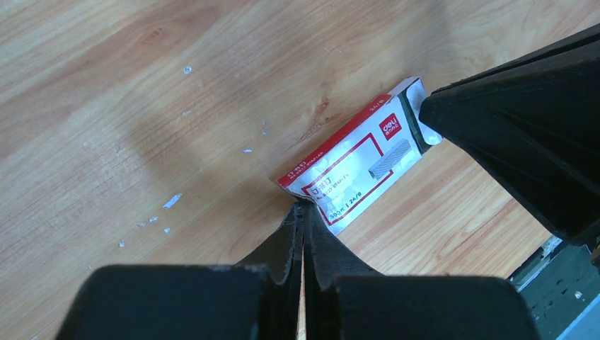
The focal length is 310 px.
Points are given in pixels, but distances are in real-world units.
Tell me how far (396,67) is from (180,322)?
15.2 centimetres

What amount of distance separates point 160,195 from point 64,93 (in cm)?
4.9

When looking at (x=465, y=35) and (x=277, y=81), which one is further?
(x=465, y=35)

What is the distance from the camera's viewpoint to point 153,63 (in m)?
0.113

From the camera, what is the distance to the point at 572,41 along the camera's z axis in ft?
0.326

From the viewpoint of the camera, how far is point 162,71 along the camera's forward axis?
0.115 metres

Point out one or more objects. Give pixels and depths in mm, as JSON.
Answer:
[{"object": "white-and-red box", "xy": [351, 165], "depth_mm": 141}]

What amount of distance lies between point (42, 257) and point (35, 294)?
1.6 cm

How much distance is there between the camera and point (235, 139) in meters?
0.132

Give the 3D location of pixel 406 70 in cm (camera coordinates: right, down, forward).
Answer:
(5.1, -5.2, 15.5)

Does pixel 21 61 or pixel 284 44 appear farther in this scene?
pixel 284 44

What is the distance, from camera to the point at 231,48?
12.2 centimetres

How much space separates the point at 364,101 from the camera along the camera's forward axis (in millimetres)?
151

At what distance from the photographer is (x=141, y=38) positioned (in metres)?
0.109

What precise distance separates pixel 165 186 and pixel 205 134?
27 millimetres

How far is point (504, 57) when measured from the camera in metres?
0.179

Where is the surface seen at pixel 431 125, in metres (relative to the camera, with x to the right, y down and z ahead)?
(0.058, -0.022, 0.141)
